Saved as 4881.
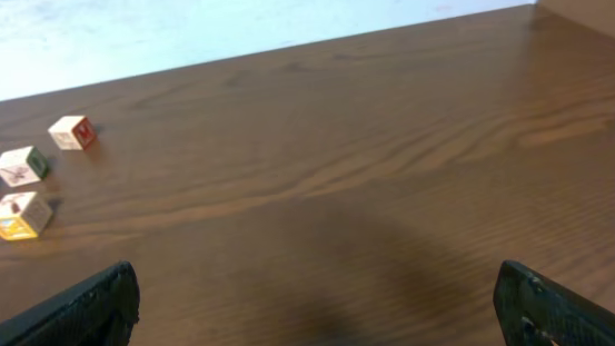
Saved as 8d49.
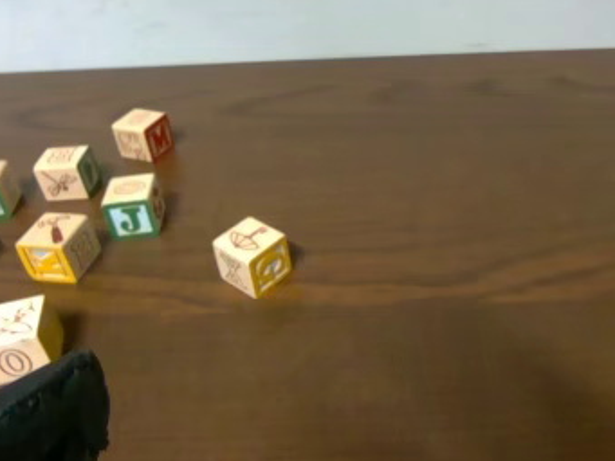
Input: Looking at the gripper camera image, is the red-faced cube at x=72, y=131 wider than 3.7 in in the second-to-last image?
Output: no
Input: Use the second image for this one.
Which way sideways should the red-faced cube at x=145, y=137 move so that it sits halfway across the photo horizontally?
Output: right
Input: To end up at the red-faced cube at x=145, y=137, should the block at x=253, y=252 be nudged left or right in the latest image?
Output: left
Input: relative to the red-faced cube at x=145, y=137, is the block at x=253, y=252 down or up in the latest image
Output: down
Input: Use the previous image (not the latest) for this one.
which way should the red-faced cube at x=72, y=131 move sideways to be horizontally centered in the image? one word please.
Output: right
